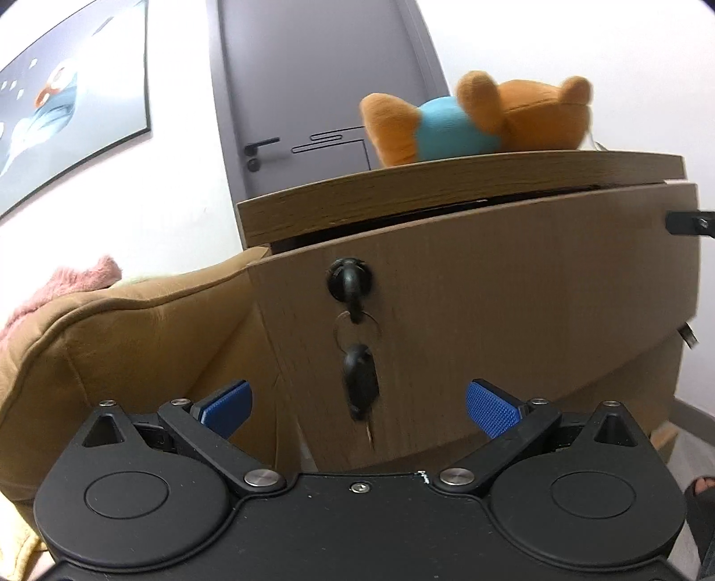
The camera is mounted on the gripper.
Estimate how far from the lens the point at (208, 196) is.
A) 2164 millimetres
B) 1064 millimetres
B) 1064 millimetres
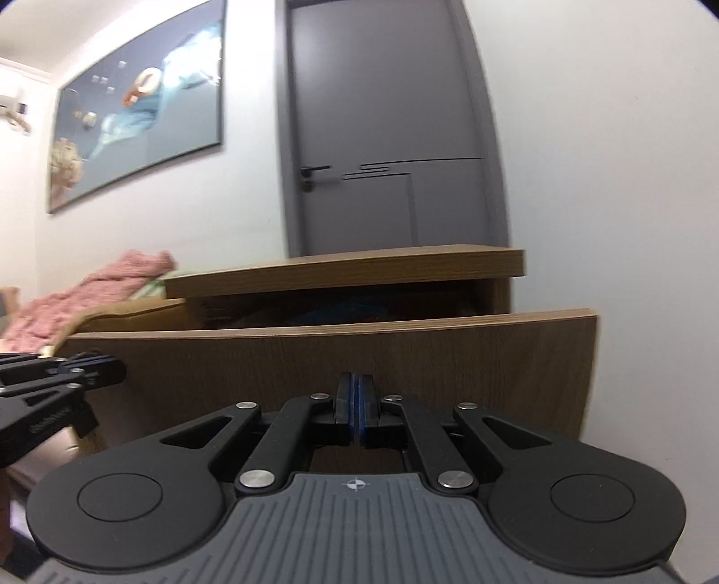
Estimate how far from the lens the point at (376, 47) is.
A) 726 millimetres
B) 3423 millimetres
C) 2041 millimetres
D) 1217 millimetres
D) 1217 millimetres
